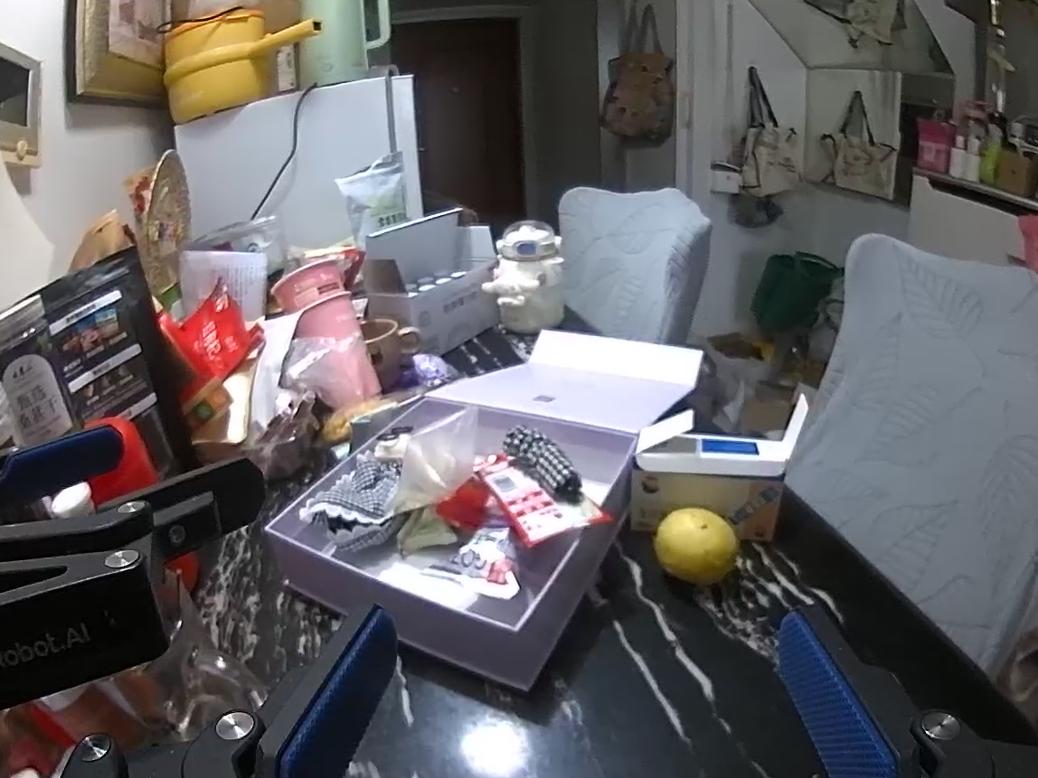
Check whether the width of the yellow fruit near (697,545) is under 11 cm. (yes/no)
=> Yes.
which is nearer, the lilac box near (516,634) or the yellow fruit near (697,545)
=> The lilac box.
